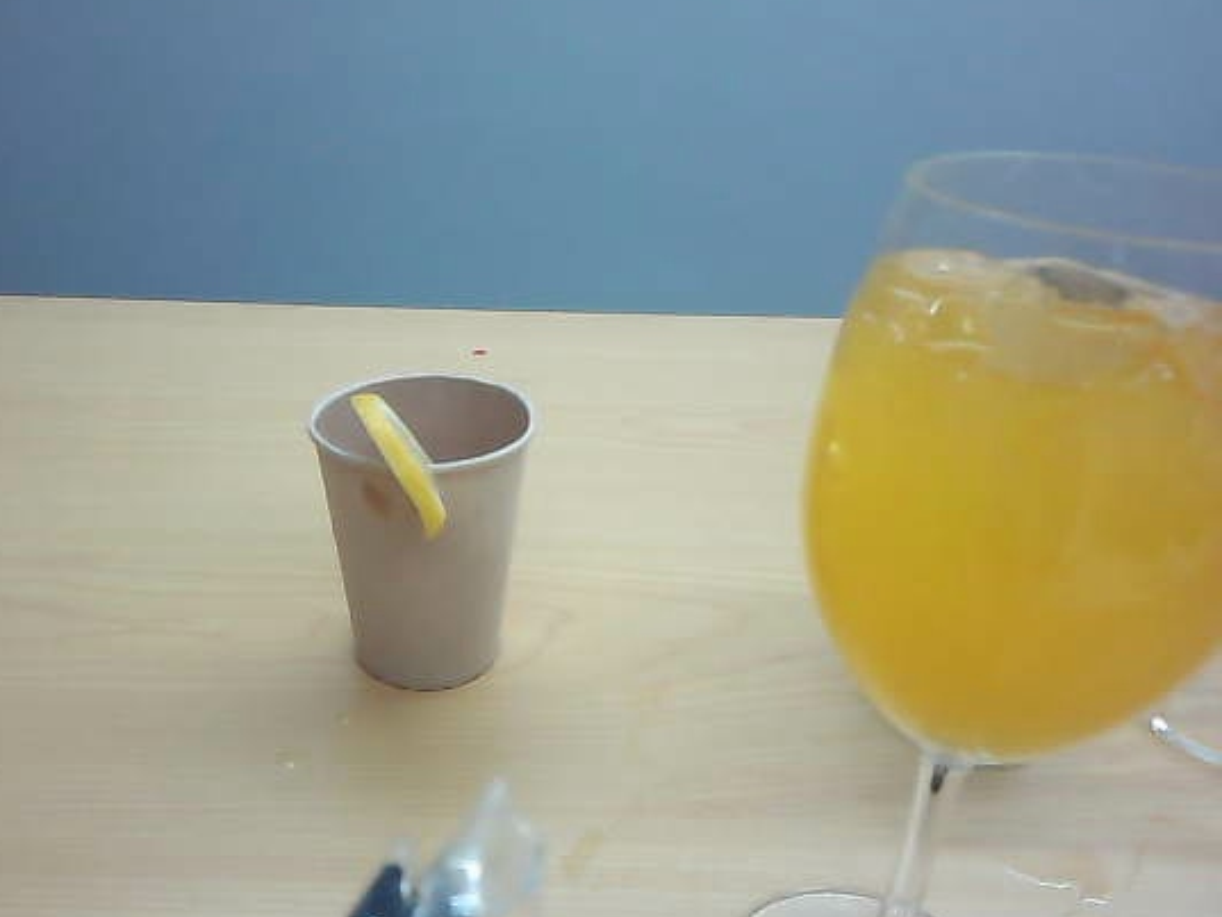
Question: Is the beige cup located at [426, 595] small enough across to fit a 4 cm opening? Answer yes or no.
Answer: no

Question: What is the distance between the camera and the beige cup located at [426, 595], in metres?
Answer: around 0.33 m

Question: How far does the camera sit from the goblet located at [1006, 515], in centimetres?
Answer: around 15 cm

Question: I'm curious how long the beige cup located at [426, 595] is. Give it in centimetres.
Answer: around 11 cm

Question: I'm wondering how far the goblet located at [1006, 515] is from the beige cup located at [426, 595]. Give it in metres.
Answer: around 0.21 m

